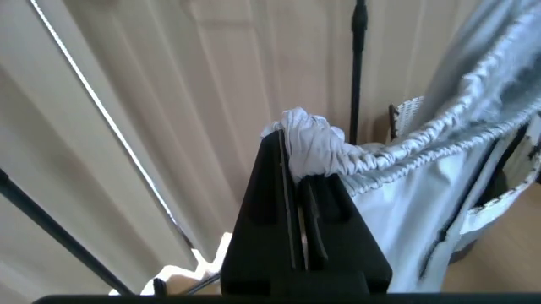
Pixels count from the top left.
Straight-line distance, the surface at (x=154, y=212) to the surface at (x=110, y=178)? A rough figure will do.
~17 cm
Estimate the camera's range to the surface at (x=314, y=89). A rough figure will do.
~90 cm
Estimate depth: the surface at (x=67, y=181). A rough figure will do.
~71 cm
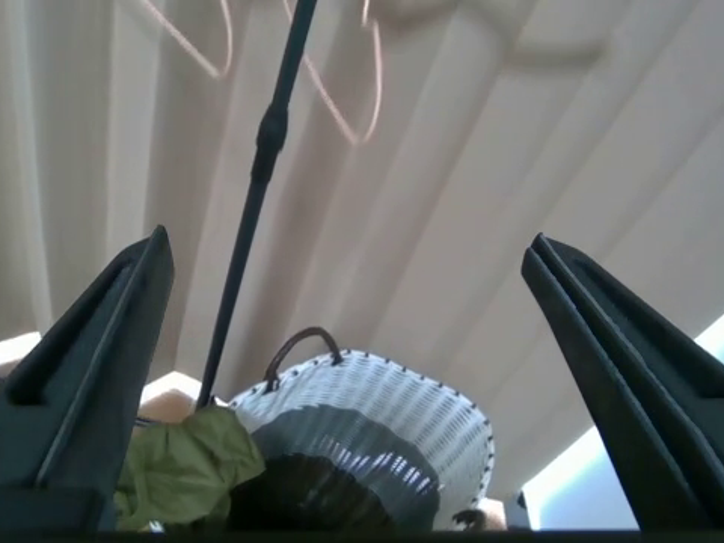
Straight-line distance, the surface at (x=70, y=293) to the surface at (x=406, y=300)? A rough figure will do.
~70 cm
Estimate the camera's range to the surface at (x=604, y=512). A rough figure will do.
~103 cm
Estimate depth: the surface at (x=665, y=165). A rough figure will do.
~74 cm
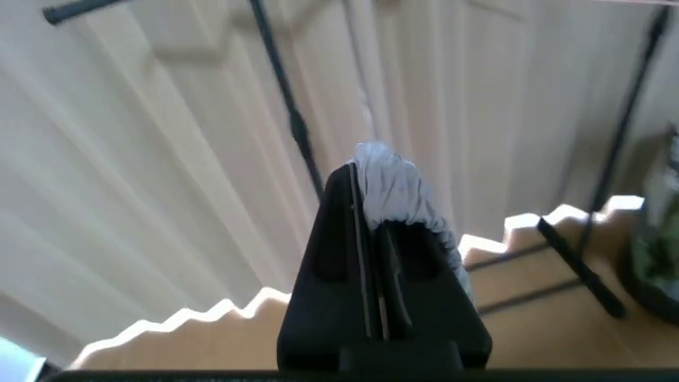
Straight-line distance, the surface at (x=222, y=245) to the surface at (x=555, y=46)? A rough figure will do.
~112 cm
Estimate the camera's range to the surface at (x=555, y=46). A rough figure will do.
~87 cm
Estimate depth: the surface at (x=505, y=268). A rough figure will do.
~125 cm
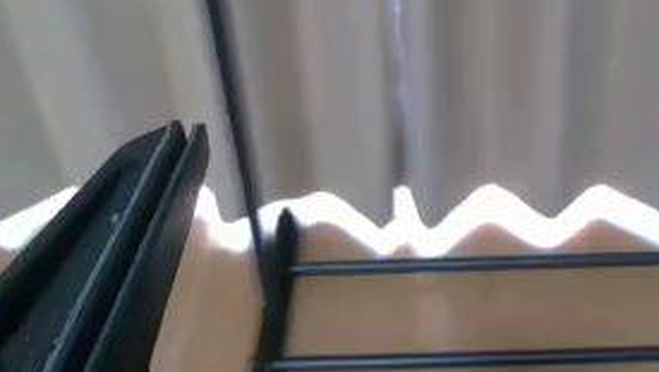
Straight-line distance, the surface at (x=456, y=68) to the surface at (x=619, y=205)? A rough figure will do.
~35 cm
Estimate the camera's range to the surface at (x=619, y=205). A rough figure will do.
~114 cm
Estimate depth: the surface at (x=346, y=150). A rough figure will do.
~112 cm
